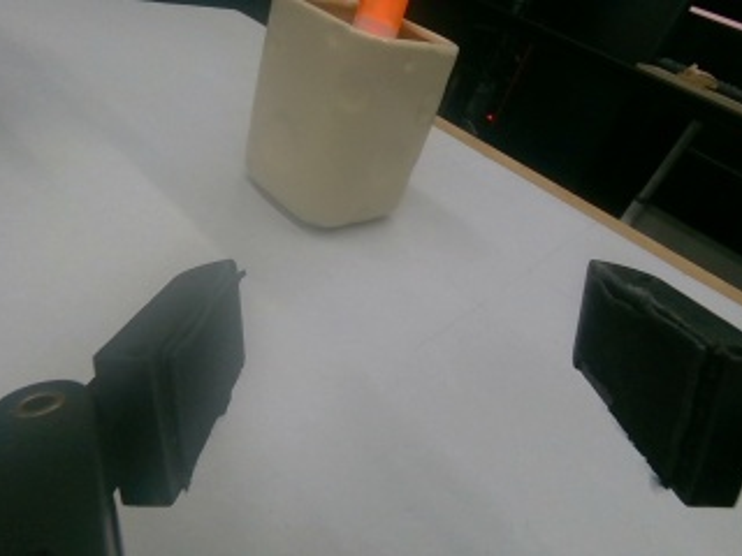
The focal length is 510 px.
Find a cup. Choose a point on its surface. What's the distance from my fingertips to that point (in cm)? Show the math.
Where the fingertips would meet: at (410, 307), depth: about 11.2 cm
Cup: at (344, 114), depth: about 24.2 cm
Forward = object depth - fingertip depth = 24.2 - 11.2 = 13.0 cm
Right of the fingertips: about -2.1 cm
Down from the fingertips: about -8.5 cm
Distance = sqrt(forward^2 + right^2 + down^2) = sqrt(13.0^2 + (-2.1)^2 + (-8.5)^2) = 15.7 cm
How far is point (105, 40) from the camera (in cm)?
42.1
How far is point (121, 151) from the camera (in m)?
0.292
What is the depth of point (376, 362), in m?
0.219
